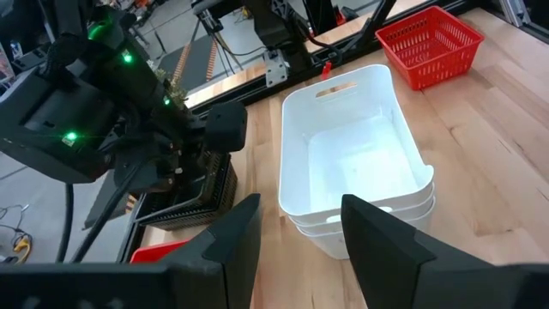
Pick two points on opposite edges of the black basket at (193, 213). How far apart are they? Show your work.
Real size: about 16.0 cm
Edge pixels: (151, 225), (235, 173)
Size in pixels = sqrt((235 - 151)^2 + (225 - 173)^2) = 99 px
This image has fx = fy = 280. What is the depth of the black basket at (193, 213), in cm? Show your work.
Distance = focal length * real size / size in pixels = 280 * 16.0 / 99 = 45.3 cm
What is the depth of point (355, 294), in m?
0.30
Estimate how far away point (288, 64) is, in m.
0.62
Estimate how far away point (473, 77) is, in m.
0.43
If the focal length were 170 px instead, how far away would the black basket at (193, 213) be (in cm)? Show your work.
Distance = focal length * real size / size in pixels = 170 * 16.0 / 99 = 27.5 cm
